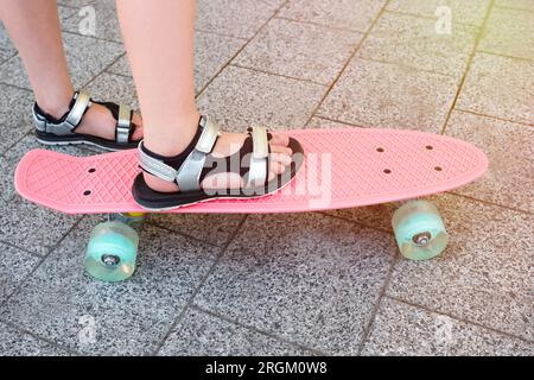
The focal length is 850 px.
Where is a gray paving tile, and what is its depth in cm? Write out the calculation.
Location: (302, 278)
Endpoints: (202, 287), (385, 276)
Size in pixels = sqrt((385 - 202)^2 + (287 - 276)^2) = 183 px
Physical size ≈ 21.0 cm
Distance = focal length * physical size / size in pixels = 850 * 21.0 / 183 = 97.5 cm
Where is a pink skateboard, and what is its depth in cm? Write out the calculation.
Location: (311, 189)
Endpoints: (16, 182), (485, 168)
Size in pixels = sqrt((485 - 16)^2 + (182 - 168)^2) = 469 px
Physical size ≈ 55.3 cm
Distance = focal length * physical size / size in pixels = 850 * 55.3 / 469 = 100.2 cm
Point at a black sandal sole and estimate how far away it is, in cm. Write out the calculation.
Location: (223, 194)
Endpoints: (135, 201), (298, 170)
Size in pixels = sqrt((298 - 135)^2 + (201 - 170)^2) = 166 px
Physical size ≈ 18.8 cm
Distance = focal length * physical size / size in pixels = 850 * 18.8 / 166 = 96.3 cm
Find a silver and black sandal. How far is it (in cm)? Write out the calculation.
Location: (211, 165)
Endpoints: (133, 184), (303, 154)
Size in pixels = sqrt((303 - 133)^2 + (184 - 154)^2) = 173 px
Physical size ≈ 19.5 cm
Distance = focal length * physical size / size in pixels = 850 * 19.5 / 173 = 95.8 cm
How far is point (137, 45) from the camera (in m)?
0.867
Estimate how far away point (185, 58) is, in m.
0.890
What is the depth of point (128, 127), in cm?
113.0
